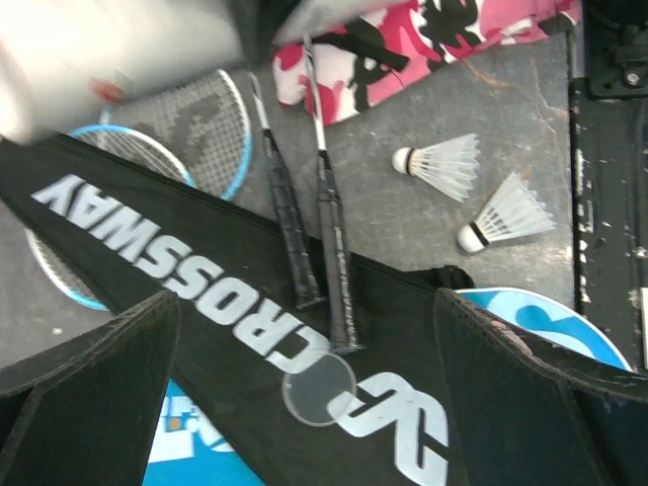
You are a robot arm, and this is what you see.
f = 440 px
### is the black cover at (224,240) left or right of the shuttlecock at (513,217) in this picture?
left

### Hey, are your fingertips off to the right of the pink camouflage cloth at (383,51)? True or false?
false

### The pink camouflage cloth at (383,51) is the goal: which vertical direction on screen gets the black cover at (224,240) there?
up

